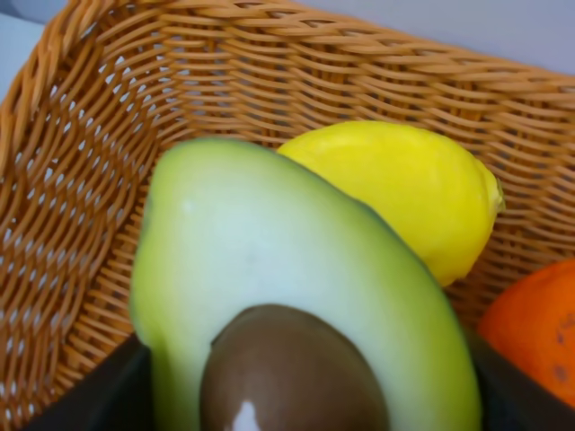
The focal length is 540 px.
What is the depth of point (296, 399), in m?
0.08
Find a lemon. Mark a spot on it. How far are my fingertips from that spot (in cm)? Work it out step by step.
Where the fingertips would meet: at (308, 357), depth ≈ 12.0 cm
Lemon: at (404, 193), depth ≈ 15.9 cm
Ahead = object depth - fingertip depth = 15.9 - 12.0 = 3.9 cm
Right of the fingertips ≈ 3.0 cm
Down from the fingertips ≈ -3.8 cm
Distance = √(ahead² + right² + down²) = √(3.9² + 3.0² + (-3.8)²) = 6.2 cm
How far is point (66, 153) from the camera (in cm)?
19.3
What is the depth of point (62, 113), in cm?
18.8
